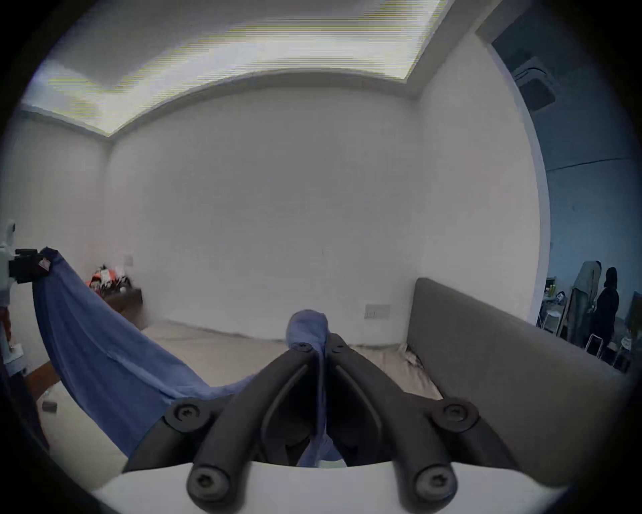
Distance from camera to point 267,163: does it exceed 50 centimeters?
yes
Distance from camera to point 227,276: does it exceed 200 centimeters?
no
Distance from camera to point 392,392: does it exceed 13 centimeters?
no
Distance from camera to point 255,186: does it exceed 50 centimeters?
yes
